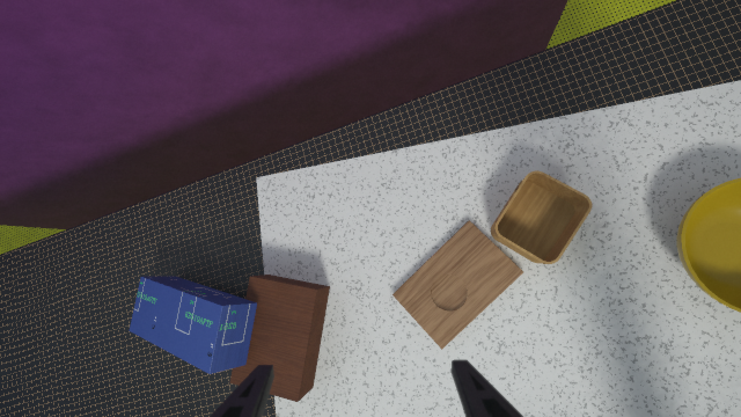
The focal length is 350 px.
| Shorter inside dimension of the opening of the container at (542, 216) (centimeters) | 6.4 cm |
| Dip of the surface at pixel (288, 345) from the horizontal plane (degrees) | 0 degrees |
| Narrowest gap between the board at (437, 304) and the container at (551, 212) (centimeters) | 0.5 cm |
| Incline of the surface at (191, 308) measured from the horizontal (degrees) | 18 degrees |
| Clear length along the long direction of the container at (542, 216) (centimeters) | 7.6 cm |
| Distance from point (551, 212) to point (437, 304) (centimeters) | 16.6 cm |
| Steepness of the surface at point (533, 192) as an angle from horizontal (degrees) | 1 degree |
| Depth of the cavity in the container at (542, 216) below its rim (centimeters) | 4.4 cm |
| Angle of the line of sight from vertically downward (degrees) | 15 degrees |
